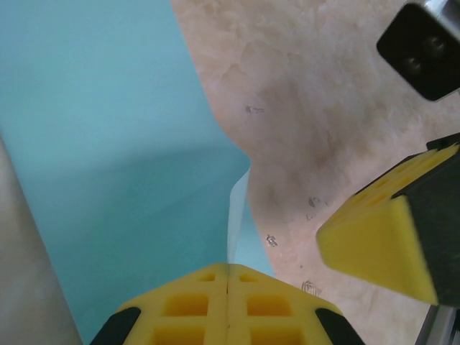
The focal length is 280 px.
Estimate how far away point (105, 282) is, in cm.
10.9
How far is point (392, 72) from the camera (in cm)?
31.0
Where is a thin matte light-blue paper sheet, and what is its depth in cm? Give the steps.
Location: (128, 169)
Endpoints: (20, 182), (209, 109)
Span in the image = √((209 - 20)² + (182 - 109)²) = 203 px
True span ≈ 9.3 cm
Depth = focal length × true span / span in the image = 280 × 9.3 / 203 = 12.8 cm
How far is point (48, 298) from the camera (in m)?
0.098
